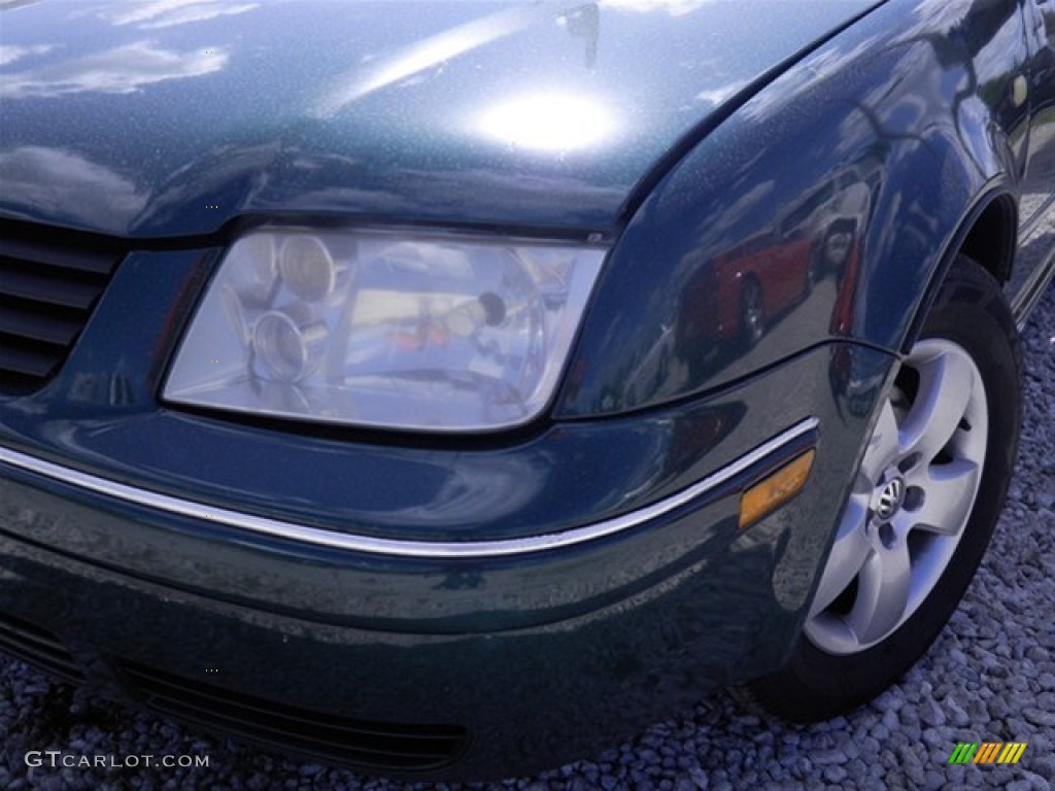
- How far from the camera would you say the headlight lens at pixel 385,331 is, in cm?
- Roughly 179.0 cm from the viewpoint.
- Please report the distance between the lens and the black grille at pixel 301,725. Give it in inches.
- That's 74.8 in.
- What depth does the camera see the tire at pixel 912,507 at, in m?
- Roughly 2.241 m.
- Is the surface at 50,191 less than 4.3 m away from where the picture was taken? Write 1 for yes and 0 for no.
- 1
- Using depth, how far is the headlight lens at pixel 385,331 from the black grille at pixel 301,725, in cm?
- Estimated: 44.3 cm.
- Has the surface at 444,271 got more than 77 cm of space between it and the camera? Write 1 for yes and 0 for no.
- 1
